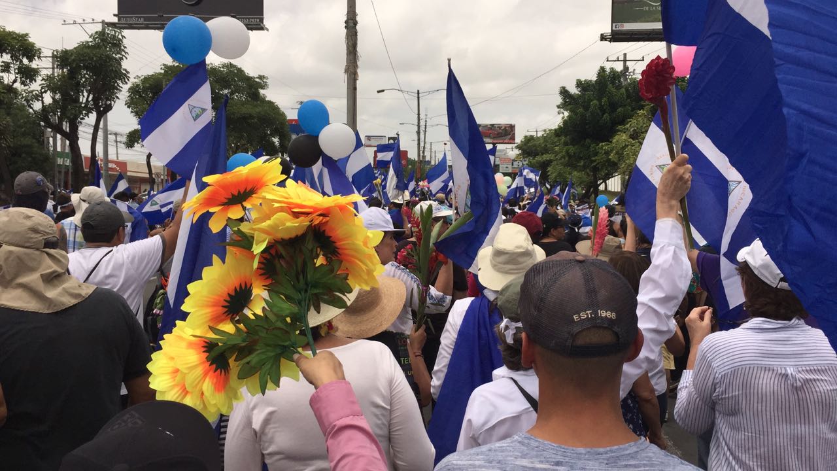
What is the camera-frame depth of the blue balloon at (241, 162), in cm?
631.6
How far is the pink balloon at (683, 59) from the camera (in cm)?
404.7
